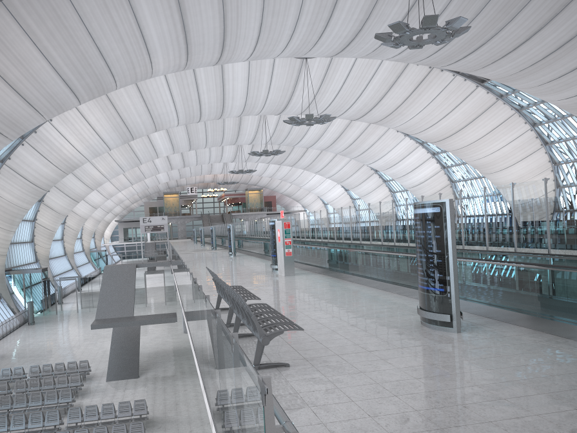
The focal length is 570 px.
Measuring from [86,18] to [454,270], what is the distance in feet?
73.5

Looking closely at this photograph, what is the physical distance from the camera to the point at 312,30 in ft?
101

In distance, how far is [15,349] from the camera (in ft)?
115

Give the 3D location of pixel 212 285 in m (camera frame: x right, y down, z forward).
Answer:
(-2.25, 2.04, 16.85)

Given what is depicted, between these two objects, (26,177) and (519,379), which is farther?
(26,177)

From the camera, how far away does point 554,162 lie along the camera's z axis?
2038 inches

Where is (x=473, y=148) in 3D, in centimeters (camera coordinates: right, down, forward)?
(1735, -634, 5376)

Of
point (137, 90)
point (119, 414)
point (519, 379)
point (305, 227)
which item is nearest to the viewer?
point (519, 379)

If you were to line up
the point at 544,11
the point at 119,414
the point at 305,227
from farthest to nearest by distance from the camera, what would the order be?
1. the point at 544,11
2. the point at 305,227
3. the point at 119,414

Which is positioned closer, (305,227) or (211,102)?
(305,227)

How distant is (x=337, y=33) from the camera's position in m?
31.7

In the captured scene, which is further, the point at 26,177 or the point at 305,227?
the point at 26,177

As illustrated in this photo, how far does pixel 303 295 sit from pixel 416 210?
5.25 meters

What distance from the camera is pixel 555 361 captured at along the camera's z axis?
6.22 meters

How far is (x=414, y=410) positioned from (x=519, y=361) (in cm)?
203

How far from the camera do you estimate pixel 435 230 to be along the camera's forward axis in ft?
27.0

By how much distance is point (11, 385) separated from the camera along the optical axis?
26.2 m

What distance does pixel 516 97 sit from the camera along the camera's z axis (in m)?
47.2

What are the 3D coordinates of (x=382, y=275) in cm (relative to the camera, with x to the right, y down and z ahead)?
(224, 140, 1361)

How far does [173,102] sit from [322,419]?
4269 cm

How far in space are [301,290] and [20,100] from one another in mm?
19812

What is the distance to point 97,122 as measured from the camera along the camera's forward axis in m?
43.3

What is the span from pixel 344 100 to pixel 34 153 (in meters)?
25.3
